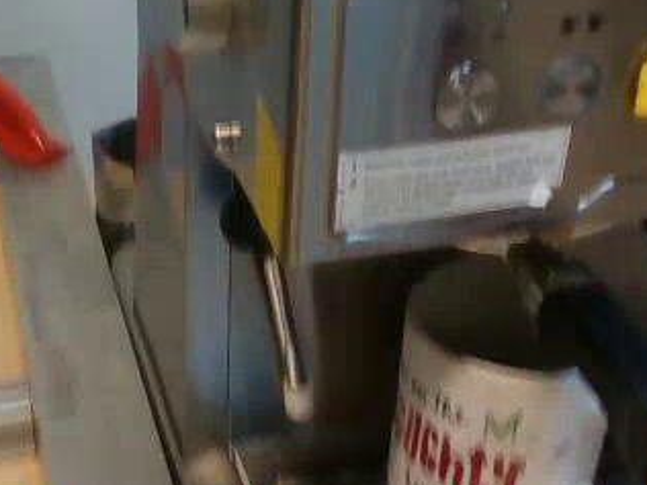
[request] Between the white label located at (x=453, y=179) and the metal rail located at (x=95, y=424), which is further from where the shot was taken?
[reply] The metal rail
[request] Between the spot at (x=117, y=170) and the mug located at (x=484, y=445), which is further from where the shot was taken?
[reply] The spot at (x=117, y=170)
[request] Between the spot at (x=74, y=89) and the spot at (x=299, y=211), which is further from where the shot was taken?
[reply] The spot at (x=74, y=89)
[request] Between the spot at (x=236, y=54) and the spot at (x=287, y=64), which is further from where the shot was taken?
[reply] The spot at (x=236, y=54)
[request] Between the spot at (x=559, y=371) and the spot at (x=103, y=393), which is further from where the shot was taken?
[reply] The spot at (x=103, y=393)
[request] Estimate the distance that separates the white label located at (x=453, y=179) and the metal rail located at (x=95, y=424).
[reply] 25.0 cm
[request] Please estimate how far the spot at (x=559, y=371) lies from the mug located at (x=484, y=445).
[reply] 4.0 cm
